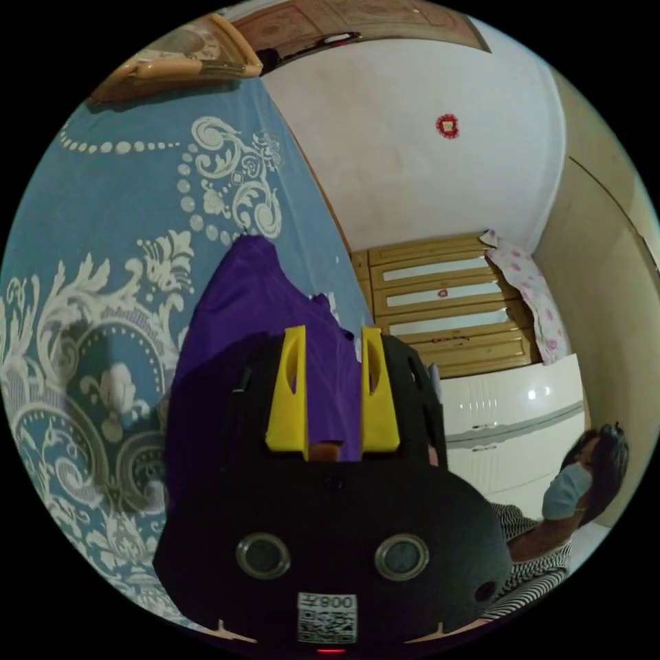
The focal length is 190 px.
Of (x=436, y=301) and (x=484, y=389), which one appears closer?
(x=484, y=389)

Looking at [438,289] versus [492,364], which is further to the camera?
[438,289]

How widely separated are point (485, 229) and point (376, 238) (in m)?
2.002

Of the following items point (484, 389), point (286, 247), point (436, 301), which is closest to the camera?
point (286, 247)

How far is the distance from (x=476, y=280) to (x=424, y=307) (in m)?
0.962

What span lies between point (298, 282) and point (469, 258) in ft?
10.553

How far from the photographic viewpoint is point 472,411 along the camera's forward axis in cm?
170.7

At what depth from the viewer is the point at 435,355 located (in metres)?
2.193

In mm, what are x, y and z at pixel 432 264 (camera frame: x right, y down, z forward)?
(1583, -1145, 2704)

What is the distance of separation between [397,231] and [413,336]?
1815 millimetres

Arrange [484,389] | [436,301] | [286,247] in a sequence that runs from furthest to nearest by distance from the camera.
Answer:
[436,301] > [484,389] > [286,247]

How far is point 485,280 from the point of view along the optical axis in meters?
2.259

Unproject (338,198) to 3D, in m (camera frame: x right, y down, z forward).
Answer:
(0.095, -2.018, 2.406)

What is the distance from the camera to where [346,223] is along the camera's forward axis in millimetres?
2815

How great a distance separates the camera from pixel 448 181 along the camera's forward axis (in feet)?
6.131

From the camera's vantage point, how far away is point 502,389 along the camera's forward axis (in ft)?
5.366

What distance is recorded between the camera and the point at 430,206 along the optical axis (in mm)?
2320

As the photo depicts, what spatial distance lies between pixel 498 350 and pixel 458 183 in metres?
2.337

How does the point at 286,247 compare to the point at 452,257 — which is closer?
the point at 286,247

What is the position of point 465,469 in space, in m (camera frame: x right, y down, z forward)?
(1.439, 1.430, 1.494)

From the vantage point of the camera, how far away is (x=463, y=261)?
2.506m

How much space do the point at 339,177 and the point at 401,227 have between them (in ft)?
4.266

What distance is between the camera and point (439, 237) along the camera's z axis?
111.20 inches
